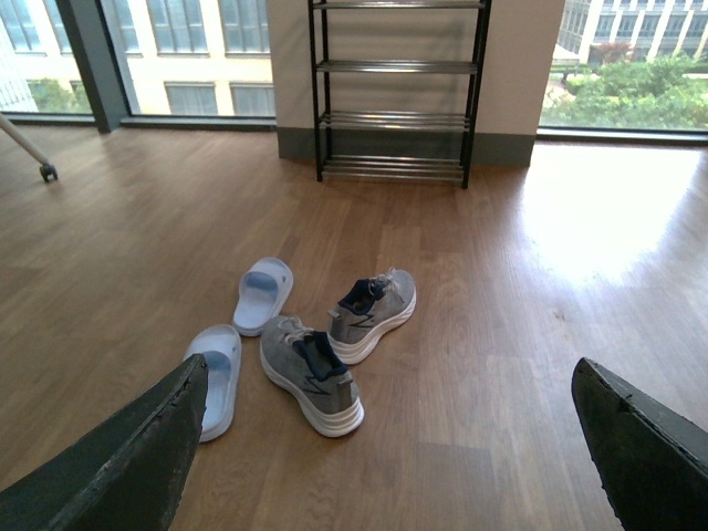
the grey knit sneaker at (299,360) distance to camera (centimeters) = 70.5
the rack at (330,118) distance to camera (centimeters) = 157.0
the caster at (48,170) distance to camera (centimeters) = 154.5
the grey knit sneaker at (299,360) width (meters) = 0.096
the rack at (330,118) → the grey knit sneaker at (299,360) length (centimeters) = 110.3
